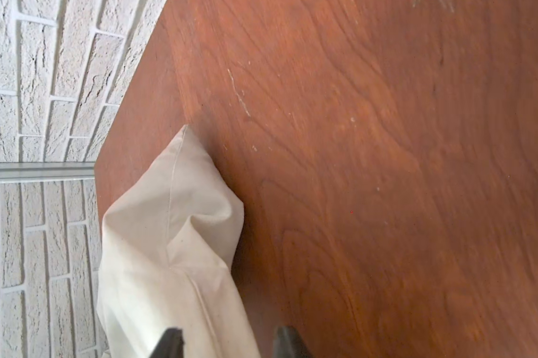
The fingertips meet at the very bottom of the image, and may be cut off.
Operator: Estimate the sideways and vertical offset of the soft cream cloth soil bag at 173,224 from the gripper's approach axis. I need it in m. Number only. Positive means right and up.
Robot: (-0.042, -0.045)
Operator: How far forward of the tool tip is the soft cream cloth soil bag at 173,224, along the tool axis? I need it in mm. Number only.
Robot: 118
